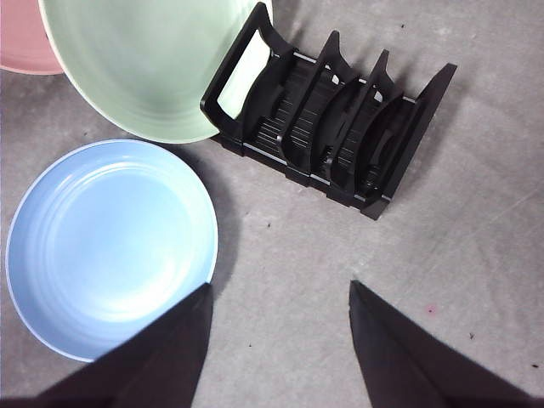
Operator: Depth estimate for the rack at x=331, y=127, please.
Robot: Approx. 35.0 centimeters
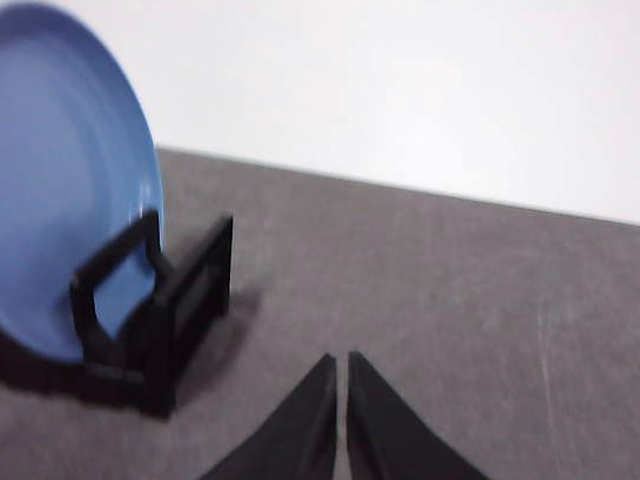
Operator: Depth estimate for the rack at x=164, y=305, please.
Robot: Approx. 27.7 centimeters
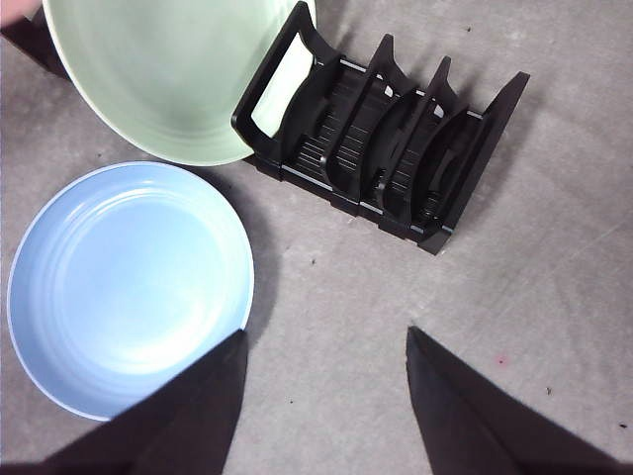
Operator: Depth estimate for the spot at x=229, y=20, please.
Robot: Approx. 34.8 centimeters
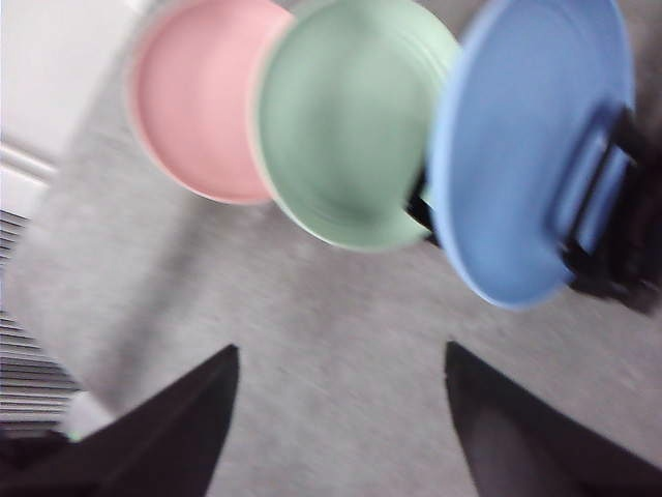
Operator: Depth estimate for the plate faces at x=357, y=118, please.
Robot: Approx. 39.3 centimeters
